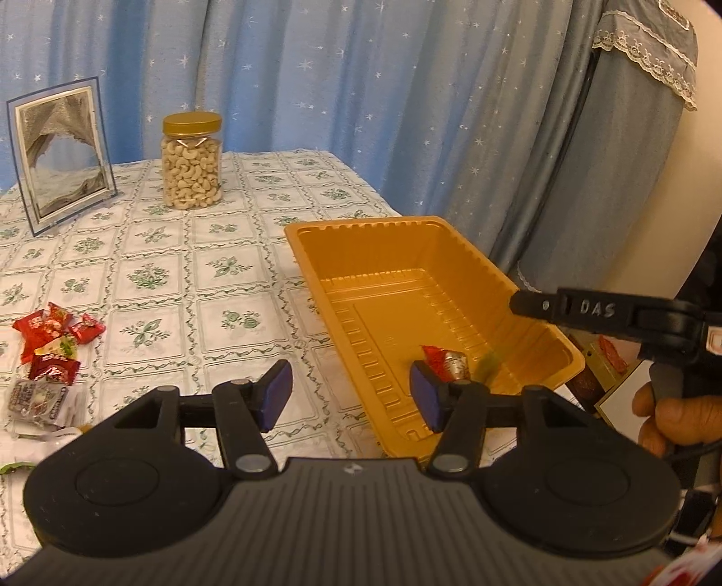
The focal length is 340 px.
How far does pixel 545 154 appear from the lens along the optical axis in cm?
106.2

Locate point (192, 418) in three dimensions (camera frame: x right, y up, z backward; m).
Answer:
(-0.047, -0.039, -0.085)

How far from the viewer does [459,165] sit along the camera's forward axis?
3.677 feet

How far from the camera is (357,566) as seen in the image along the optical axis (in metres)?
0.04

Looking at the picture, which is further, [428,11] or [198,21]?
[428,11]

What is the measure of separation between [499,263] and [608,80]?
90.0 centimetres

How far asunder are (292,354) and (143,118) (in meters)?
0.65

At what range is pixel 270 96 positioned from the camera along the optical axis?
2.340ft

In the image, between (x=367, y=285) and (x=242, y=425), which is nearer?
(x=242, y=425)

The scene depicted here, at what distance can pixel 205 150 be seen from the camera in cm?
43.9

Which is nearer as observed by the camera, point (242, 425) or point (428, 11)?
point (242, 425)

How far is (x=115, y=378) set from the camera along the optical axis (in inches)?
9.29

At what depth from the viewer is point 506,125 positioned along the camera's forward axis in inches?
40.75

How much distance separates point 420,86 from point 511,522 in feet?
3.28

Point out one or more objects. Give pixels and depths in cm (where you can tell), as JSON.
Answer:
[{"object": "red wrapped snack", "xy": [440, 361], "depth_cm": 28.3}, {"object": "blurred green snack", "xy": [490, 363]}, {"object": "orange plastic tray", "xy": [388, 235], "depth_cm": 40.5}]

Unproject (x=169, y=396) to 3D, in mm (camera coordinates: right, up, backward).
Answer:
(-53, -32, -84)

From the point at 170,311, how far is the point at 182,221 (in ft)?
0.61

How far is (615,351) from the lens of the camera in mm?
1191
